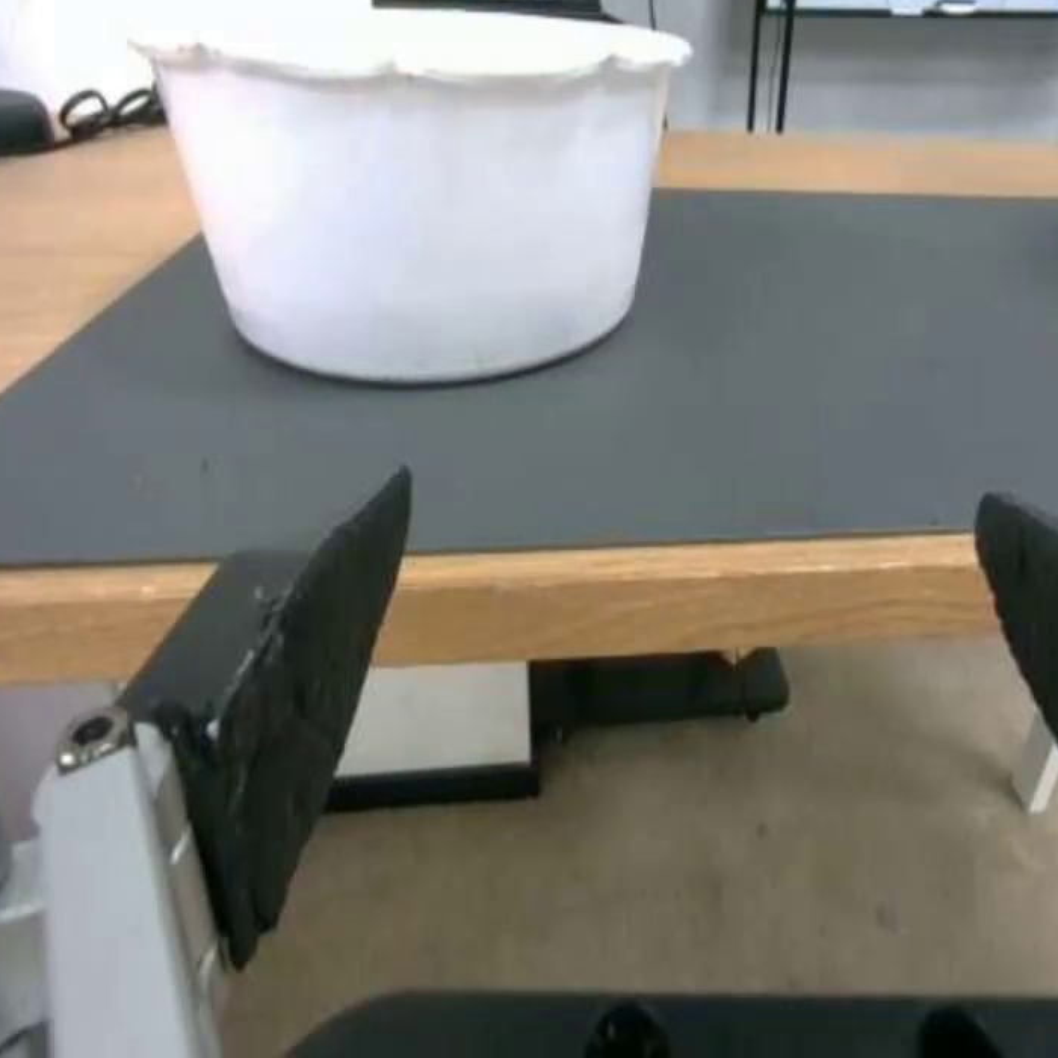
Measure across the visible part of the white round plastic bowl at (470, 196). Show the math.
Actual span ≈ 18.5 cm
Opposite edges: (194, 196), (649, 196)
Apparent span = 649 - 194 = 455 px
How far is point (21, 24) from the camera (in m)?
0.713
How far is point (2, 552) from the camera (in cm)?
21.2
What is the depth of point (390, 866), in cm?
106.6
